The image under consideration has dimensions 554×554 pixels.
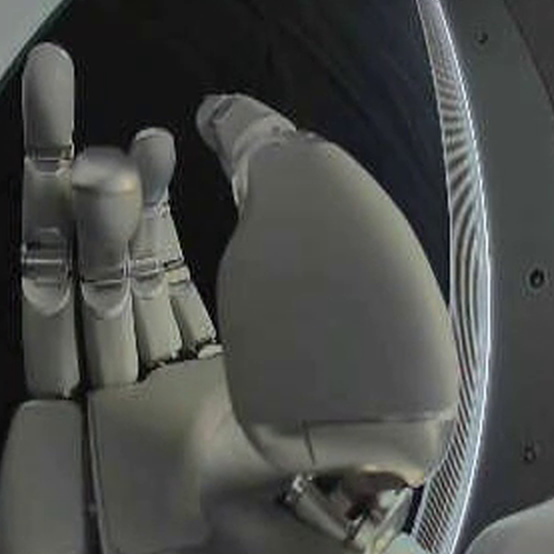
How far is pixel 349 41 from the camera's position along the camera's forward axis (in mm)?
1334

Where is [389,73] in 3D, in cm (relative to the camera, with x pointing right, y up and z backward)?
(81.8, 105.3, -155.7)

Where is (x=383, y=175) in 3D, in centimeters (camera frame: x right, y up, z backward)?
(58.2, 41.1, -136.8)

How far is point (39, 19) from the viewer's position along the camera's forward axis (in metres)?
0.125

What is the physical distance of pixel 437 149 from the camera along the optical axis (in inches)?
73.19

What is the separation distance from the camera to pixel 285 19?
1039mm

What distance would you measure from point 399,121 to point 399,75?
0.382m

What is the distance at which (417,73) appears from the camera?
1.850 metres

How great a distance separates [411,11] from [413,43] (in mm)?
536

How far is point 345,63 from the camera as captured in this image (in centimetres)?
127.8

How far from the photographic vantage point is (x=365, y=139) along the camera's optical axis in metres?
1.305

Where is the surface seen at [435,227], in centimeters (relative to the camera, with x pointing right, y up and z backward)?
(108.9, 22.0, -170.7)

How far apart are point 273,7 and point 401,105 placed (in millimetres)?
1049

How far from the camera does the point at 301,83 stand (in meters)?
1.062

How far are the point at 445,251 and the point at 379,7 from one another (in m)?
1.593

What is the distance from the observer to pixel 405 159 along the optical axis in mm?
1532
